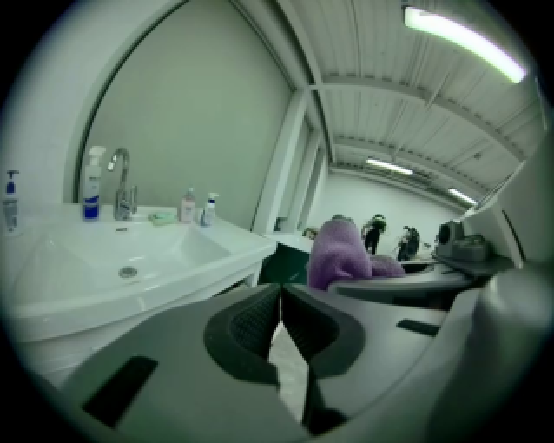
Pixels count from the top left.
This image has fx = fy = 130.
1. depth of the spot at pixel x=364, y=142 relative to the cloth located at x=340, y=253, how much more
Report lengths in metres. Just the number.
2.32
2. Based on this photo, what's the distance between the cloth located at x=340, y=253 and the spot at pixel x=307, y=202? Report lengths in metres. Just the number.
3.07
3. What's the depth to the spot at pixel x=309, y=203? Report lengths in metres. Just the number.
3.07
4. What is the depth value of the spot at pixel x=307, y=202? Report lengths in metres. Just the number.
3.08
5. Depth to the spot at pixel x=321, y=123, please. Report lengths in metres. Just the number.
2.13
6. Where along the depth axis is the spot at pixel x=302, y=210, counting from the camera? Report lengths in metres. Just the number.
3.12
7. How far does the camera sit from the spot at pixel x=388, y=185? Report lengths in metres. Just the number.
3.30
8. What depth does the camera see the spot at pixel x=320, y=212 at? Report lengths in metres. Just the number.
4.08
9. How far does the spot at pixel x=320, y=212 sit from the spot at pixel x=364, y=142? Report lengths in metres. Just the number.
2.35
